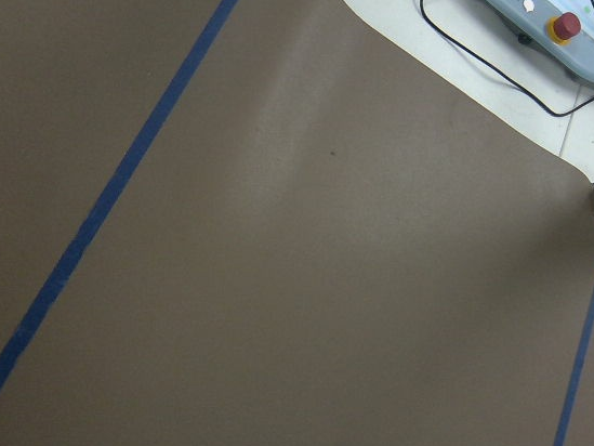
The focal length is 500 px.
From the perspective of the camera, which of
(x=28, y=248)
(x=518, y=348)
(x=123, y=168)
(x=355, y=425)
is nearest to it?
(x=28, y=248)

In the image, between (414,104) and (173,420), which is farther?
(414,104)

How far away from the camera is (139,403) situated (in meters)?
0.298

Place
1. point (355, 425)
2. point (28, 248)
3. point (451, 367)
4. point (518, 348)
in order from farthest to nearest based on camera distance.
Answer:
point (518, 348) → point (451, 367) → point (355, 425) → point (28, 248)

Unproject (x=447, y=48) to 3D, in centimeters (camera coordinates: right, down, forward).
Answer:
(17.0, -19.8, 57.6)

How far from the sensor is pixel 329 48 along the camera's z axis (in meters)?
0.394

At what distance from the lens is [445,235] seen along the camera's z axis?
15.81 inches

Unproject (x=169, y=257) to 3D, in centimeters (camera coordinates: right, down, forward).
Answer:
(-8.1, 2.2, 32.0)

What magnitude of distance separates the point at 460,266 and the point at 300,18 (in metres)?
0.230

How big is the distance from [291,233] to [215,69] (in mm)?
127

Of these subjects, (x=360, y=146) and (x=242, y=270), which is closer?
(x=242, y=270)

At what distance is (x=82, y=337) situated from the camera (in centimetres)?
29.4

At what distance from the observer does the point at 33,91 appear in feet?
1.016

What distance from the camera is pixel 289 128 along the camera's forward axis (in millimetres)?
369

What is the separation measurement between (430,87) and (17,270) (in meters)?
0.334

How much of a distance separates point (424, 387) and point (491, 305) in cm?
9.0

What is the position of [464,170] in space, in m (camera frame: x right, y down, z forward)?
(0.139, -0.044, 0.420)

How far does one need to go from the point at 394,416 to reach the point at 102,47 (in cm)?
32.0

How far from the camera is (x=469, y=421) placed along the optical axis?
1.226ft

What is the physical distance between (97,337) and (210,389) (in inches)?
2.98

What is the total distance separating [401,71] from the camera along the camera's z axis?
0.416 meters

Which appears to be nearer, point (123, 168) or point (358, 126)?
point (123, 168)

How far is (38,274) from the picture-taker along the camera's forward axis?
0.957 ft
